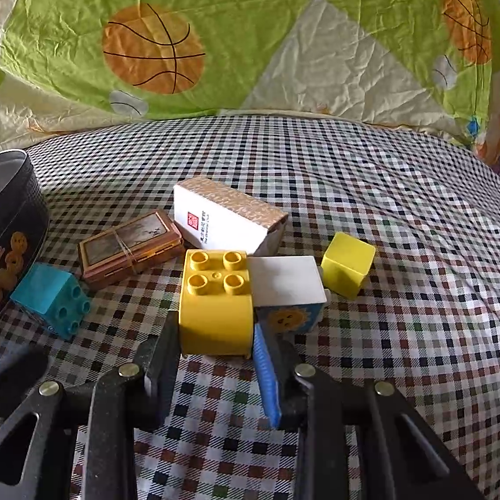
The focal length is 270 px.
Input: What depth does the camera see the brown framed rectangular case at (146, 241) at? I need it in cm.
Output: about 18.0 cm
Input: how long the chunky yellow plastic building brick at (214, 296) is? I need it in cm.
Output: about 4.8 cm
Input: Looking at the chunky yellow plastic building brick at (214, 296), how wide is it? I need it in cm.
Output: about 3.0 cm
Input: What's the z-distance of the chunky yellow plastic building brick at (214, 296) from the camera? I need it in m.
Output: about 0.110 m
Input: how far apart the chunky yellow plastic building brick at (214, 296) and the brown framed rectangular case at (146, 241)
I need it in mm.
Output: about 87 mm
